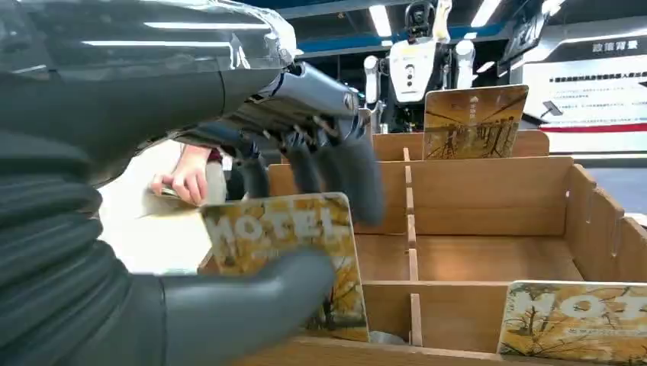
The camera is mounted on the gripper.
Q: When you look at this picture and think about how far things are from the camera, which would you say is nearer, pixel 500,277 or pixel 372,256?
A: Pixel 500,277
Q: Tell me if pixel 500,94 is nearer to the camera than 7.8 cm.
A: No
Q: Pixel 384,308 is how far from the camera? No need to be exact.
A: About 13 cm
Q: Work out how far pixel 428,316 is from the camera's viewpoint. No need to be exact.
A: About 13 cm
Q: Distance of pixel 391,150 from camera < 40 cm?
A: Yes
